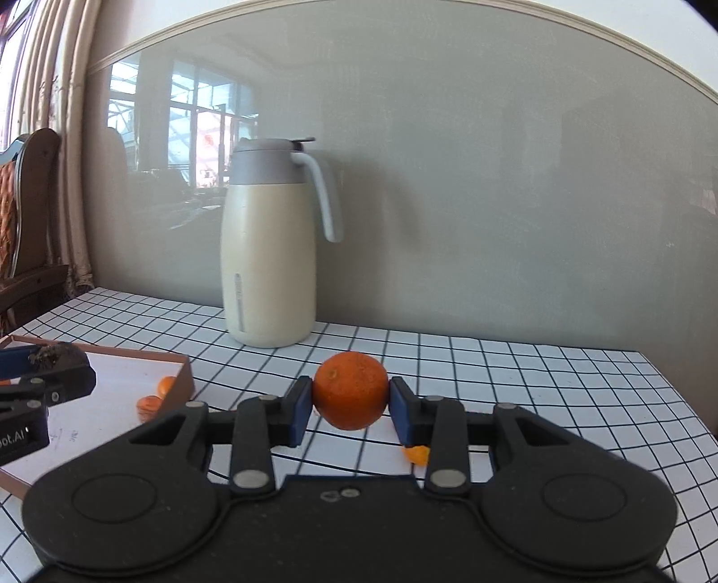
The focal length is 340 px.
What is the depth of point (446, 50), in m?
0.387
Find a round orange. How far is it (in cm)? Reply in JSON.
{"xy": [350, 387], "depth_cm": 13.5}
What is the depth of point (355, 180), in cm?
48.8
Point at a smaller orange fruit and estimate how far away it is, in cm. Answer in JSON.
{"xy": [417, 454], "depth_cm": 26.3}
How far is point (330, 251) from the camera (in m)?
0.533
